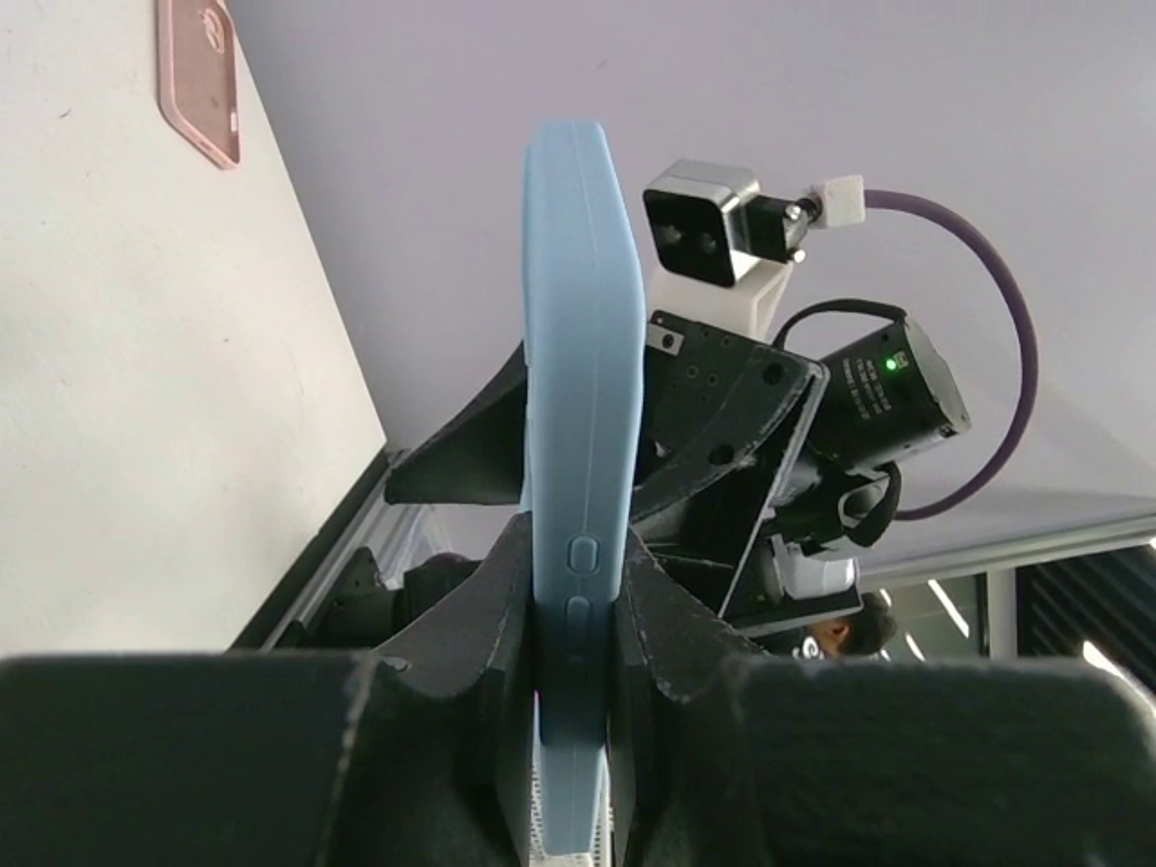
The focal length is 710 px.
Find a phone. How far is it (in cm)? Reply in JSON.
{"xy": [194, 27], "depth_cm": 57.9}
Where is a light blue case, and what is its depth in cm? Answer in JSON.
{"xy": [584, 289], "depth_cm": 7.8}
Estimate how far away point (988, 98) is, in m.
0.68
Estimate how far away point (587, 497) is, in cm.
8.9
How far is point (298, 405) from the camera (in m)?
0.63
